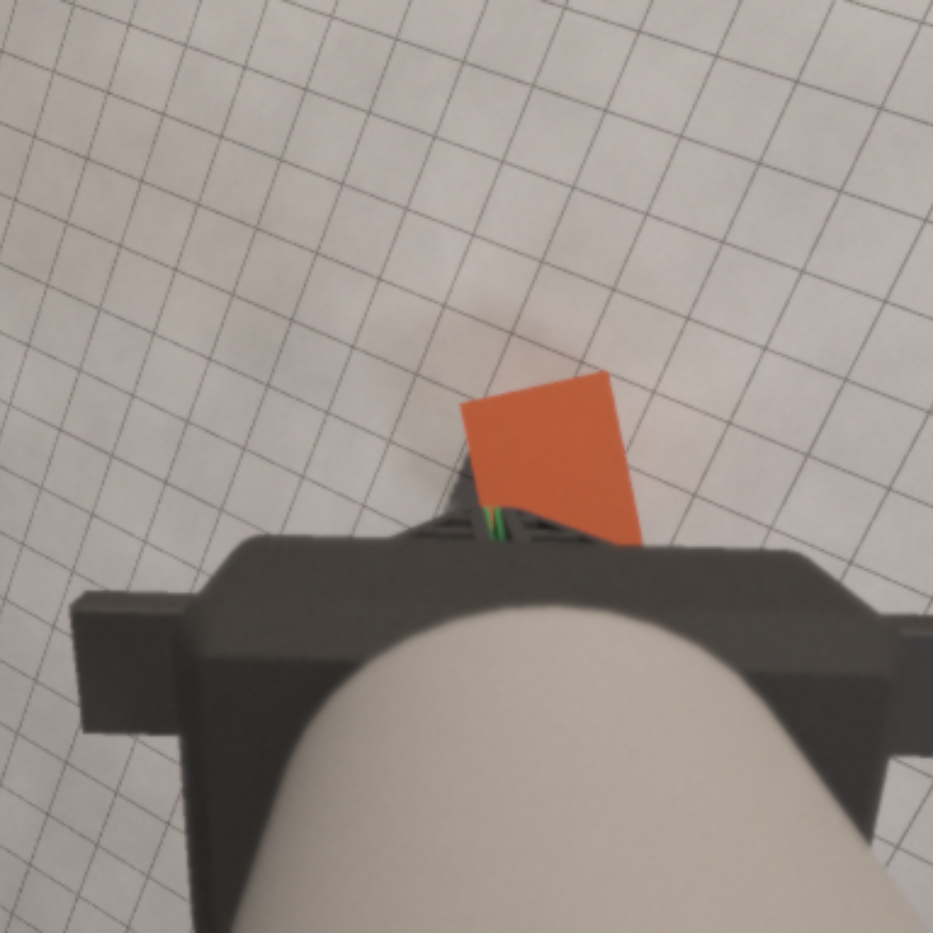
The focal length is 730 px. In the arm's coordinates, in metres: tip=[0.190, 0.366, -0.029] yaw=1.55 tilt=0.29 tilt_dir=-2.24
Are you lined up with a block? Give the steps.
Block: at (555, 455)
Where the gripper would land: (521, 501)
Gap right in the image: about 0.009 m
Gap up in the image: about 0.013 m
Image right, in the arm's axes = (cos(yaw), sin(yaw)) = (cos(1.55), sin(1.55)) = (0.021, 1.000)
Image up, in the arm's axes = (-sin(yaw), cos(yaw)) = (-1.000, 0.021)
Move = gap right * image right + gap up * image up = 0.009 * (0.021, 1.000) + 0.013 * (-1.000, 0.021) = (-0.013, 0.009) m
Goal = tip + move = (0.190, 0.366) + (-0.013, 0.009) = (0.177, 0.375) m
Distance to move = sqrt((-0.013)^2 + 0.009^2) = 0.016 m
Lined up (within 0.02 m)? 0.016 < 0.02, so yes
